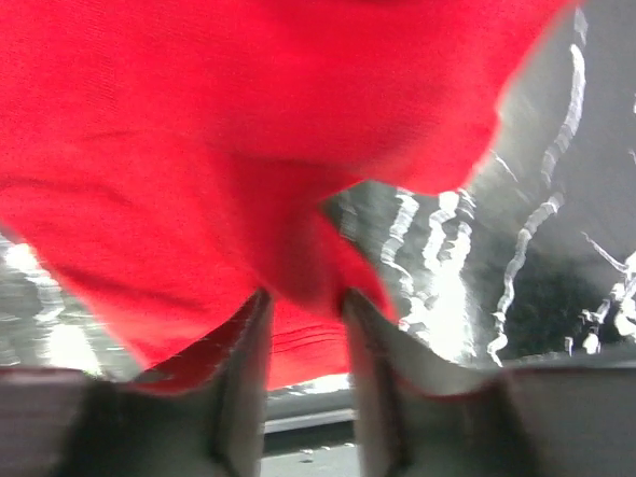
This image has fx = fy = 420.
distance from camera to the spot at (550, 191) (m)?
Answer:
Approximately 0.153 meters.
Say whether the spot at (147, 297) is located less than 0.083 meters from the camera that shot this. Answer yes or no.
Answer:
No.
